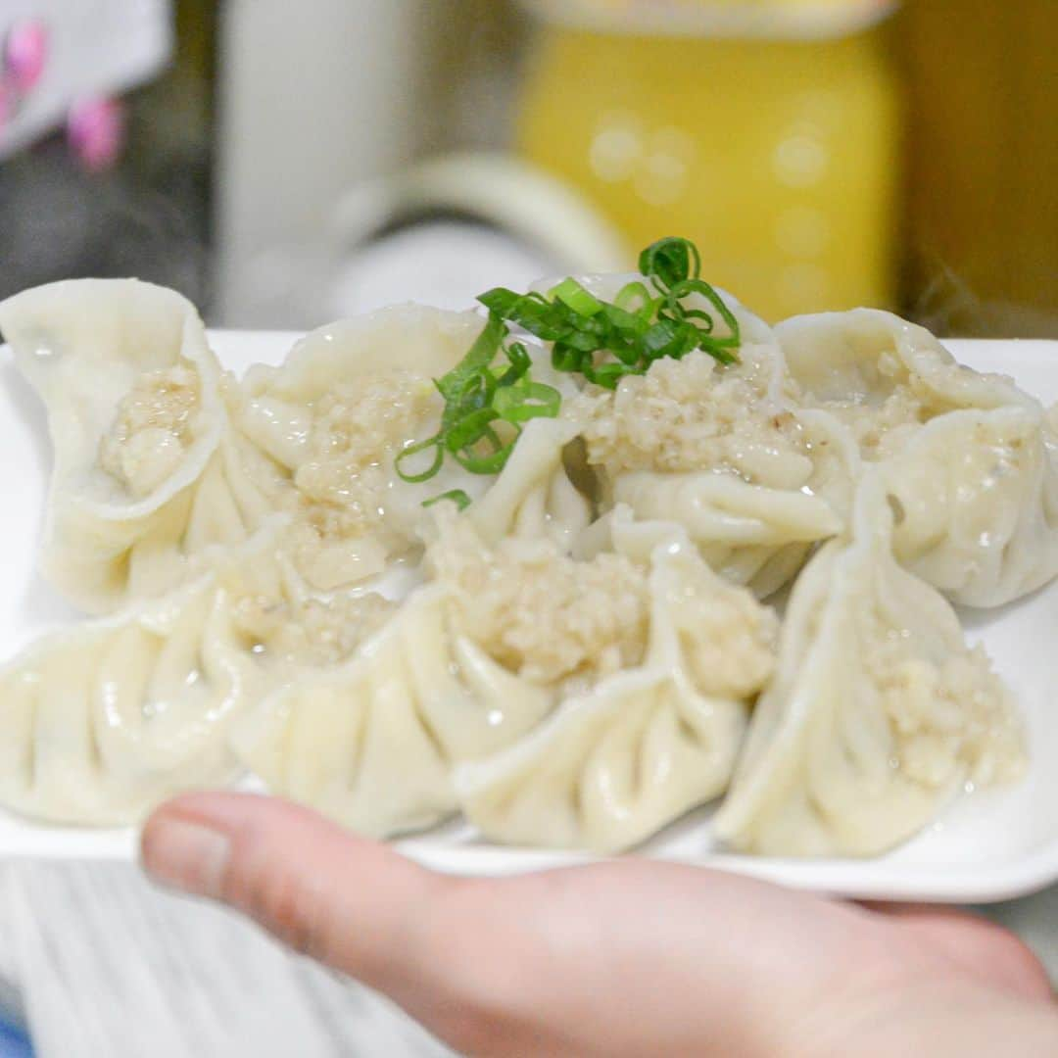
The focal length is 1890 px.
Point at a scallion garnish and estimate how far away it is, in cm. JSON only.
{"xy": [571, 353], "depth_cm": 40.4}
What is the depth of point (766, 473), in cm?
38.7
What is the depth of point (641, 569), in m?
0.373
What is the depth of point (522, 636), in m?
0.360
